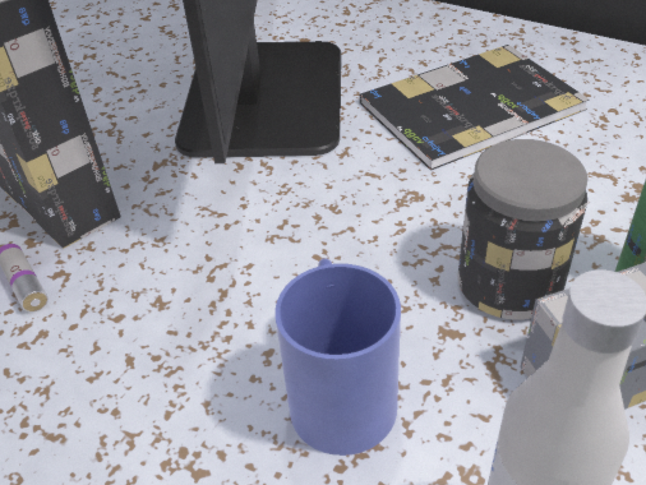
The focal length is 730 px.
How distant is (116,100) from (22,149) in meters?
0.263

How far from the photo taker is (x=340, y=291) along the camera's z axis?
490 mm

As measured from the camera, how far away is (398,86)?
80.3 cm

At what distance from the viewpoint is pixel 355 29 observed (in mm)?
927

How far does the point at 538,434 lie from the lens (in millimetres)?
325

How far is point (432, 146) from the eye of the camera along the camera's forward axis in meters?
0.721

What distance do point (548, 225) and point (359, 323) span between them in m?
0.149

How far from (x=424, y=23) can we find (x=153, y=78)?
1.134ft

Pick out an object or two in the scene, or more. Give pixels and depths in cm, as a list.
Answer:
- jar (520, 226): 50.1 cm
- monitor (220, 26): 54.4 cm
- mug (347, 384): 43.8 cm

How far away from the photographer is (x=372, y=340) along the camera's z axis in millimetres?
514

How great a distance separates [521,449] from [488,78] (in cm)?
55.7

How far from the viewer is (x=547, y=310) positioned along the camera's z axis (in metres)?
0.477

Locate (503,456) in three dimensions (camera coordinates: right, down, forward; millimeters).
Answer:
(90, 106, 355)

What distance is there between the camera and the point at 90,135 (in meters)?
0.620

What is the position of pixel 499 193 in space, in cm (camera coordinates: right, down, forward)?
(12.3, -3.4, 50.0)
